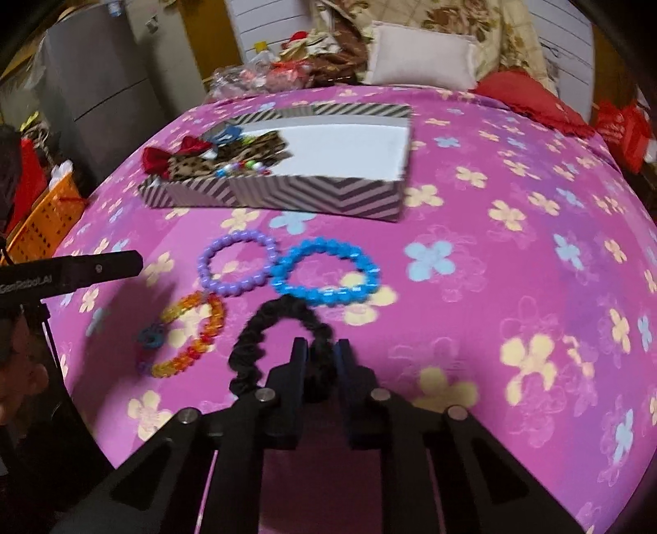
distance from camera to pixel 280,472?
[a] 5 centimetres [b] 10 centimetres [c] 1 centimetre [d] 2 centimetres
Answer: b
Now find how far pixel 282,270 is from pixel 321,441.
[a] 11 centimetres [b] 2 centimetres [c] 5 centimetres
Answer: a
Pixel 321,441 vs pixel 212,426: how much deeper into the scene is the first?
[a] 4 centimetres [b] 2 centimetres [c] 6 centimetres
Answer: a
How far into the scene is pixel 288,467, counting from the camera?
[a] 2 centimetres [b] 6 centimetres [c] 10 centimetres [d] 3 centimetres
Answer: c
Pixel 280,472 and pixel 212,426: distance?
[a] 8 centimetres [b] 6 centimetres
Answer: b
